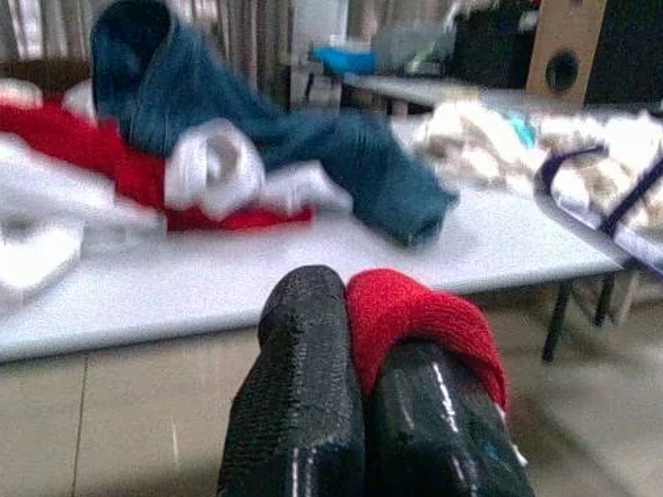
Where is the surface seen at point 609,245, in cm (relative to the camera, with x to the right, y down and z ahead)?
(26.4, -0.3, 52.3)

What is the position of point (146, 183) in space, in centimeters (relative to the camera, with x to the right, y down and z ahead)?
(-16.7, -5.9, 47.6)

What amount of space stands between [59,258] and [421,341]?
41.9 cm

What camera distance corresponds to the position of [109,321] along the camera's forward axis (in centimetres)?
36.5

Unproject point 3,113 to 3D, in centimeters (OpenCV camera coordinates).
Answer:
(-27.2, -11.2, 42.9)

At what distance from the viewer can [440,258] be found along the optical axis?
48.4cm

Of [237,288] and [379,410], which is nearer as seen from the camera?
[379,410]

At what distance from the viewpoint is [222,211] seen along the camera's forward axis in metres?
0.48

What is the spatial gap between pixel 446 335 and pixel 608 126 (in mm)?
758

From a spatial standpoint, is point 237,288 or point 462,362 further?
point 237,288

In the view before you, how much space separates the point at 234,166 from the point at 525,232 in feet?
0.96

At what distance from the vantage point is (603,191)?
0.62 metres

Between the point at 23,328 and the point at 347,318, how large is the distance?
35.4 centimetres

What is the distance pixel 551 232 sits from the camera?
54.9 centimetres

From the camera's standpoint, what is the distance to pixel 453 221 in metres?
0.57

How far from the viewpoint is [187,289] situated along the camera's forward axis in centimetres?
40.8

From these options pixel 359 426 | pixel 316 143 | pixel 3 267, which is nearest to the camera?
pixel 359 426

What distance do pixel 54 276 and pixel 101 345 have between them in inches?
3.88

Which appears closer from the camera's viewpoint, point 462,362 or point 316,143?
point 462,362

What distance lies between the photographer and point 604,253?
1.662ft

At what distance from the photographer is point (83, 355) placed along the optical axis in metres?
0.34

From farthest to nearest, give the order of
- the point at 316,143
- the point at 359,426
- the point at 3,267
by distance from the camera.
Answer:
the point at 316,143
the point at 3,267
the point at 359,426

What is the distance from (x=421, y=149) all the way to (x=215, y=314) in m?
0.53
